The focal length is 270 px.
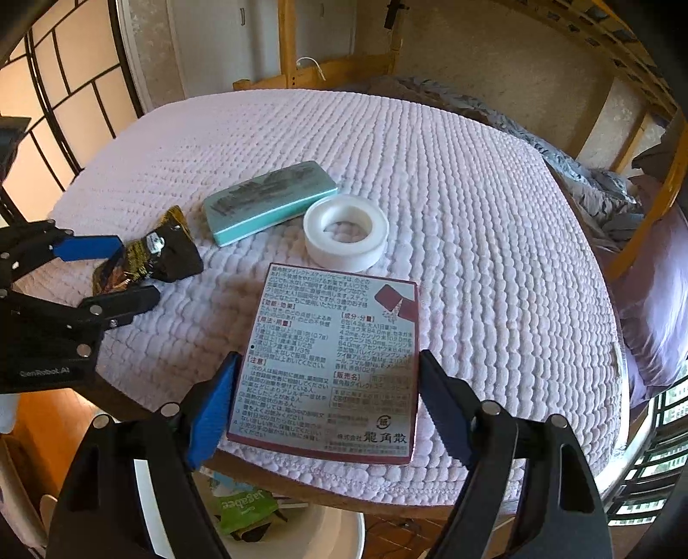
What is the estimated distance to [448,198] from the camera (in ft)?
0.574

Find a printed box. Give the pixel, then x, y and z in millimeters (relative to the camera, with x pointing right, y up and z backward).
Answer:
(331, 361), at (0, -28, -97)

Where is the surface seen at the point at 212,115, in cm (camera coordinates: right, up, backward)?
(-14.3, 21.0, -24.6)

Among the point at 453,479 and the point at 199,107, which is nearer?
the point at 453,479

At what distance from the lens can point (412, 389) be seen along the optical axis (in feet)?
0.304

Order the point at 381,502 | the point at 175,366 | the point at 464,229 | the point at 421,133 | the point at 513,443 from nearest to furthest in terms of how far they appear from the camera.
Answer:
the point at 513,443 → the point at 381,502 → the point at 175,366 → the point at 464,229 → the point at 421,133

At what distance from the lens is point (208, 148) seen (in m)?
0.205

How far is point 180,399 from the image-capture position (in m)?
0.102

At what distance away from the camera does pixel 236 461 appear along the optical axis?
93 mm

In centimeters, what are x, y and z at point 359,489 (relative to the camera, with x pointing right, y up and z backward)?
(1.2, -8.4, -8.7)

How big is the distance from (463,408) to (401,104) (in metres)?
0.340

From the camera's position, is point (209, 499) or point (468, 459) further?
point (209, 499)

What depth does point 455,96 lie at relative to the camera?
1.150 meters

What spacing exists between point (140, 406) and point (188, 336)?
0.048 meters

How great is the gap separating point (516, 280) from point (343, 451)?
5.64 inches

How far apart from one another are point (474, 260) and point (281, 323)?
0.395 feet

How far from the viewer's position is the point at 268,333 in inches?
4.00

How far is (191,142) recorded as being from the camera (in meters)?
0.213
